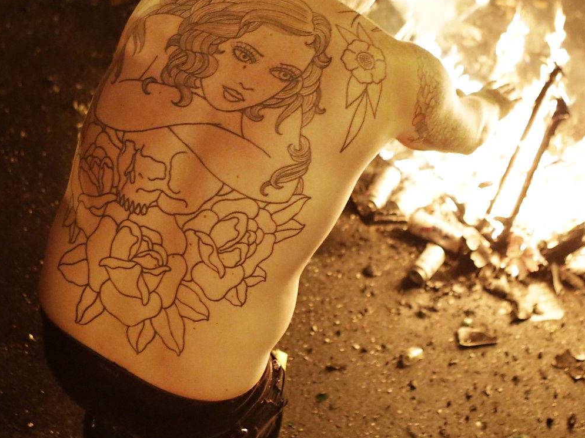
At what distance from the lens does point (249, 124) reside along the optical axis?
2.09 meters

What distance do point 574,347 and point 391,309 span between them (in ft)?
3.06

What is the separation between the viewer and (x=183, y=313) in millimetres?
2142

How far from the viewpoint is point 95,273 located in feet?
7.18

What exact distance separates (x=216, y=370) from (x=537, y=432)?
2.08 m

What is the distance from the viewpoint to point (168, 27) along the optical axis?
224 centimetres

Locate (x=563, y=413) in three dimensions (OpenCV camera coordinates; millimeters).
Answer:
(1269, 912, 3801)

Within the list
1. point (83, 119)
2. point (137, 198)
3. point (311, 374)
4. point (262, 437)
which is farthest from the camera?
point (83, 119)

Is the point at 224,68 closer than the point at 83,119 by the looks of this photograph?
Yes

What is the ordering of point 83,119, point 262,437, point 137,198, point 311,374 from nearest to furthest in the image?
point 137,198
point 262,437
point 311,374
point 83,119

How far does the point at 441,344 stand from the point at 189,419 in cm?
198

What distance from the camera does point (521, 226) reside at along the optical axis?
447cm

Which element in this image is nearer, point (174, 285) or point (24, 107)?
point (174, 285)

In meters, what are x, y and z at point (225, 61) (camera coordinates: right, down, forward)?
(-0.18, -0.43, 2.14)

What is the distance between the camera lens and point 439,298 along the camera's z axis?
13.7ft

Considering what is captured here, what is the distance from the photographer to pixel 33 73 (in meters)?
5.11

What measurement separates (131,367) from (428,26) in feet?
14.3

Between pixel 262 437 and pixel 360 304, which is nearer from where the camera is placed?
pixel 262 437

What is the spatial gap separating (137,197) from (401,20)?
4253mm

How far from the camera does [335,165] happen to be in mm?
2183

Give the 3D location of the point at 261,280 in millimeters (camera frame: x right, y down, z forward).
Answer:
(-84, 168, 2163)

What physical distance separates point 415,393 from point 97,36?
332 cm

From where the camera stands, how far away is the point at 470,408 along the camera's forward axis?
3.75m
